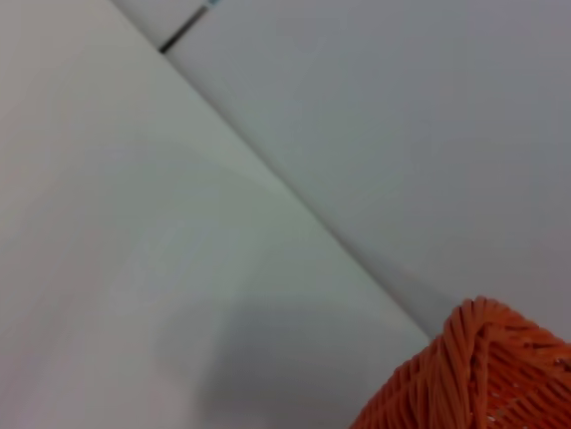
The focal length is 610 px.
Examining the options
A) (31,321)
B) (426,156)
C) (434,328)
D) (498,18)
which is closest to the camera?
(31,321)

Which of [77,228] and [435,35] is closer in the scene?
[77,228]

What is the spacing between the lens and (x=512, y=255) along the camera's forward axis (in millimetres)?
437

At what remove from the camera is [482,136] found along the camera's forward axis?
395 millimetres

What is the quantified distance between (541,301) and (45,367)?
13.83 inches

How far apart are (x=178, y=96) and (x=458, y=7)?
18.0 centimetres

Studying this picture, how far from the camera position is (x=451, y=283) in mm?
467

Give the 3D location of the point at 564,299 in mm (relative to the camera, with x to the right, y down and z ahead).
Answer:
(200, 61, 445)

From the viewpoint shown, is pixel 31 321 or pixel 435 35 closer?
pixel 31 321

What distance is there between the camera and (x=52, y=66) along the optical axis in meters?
0.326

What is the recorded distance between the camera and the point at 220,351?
321mm

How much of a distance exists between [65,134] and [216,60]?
0.438 ft

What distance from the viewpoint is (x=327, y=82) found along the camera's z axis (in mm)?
401

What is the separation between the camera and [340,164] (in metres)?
0.437

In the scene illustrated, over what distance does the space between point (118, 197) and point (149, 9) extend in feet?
0.479

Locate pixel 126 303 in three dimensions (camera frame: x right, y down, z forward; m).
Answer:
(-0.076, 0.043, 0.290)

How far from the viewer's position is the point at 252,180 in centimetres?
41.9

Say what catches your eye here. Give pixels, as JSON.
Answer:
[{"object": "orange basket", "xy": [485, 390]}]
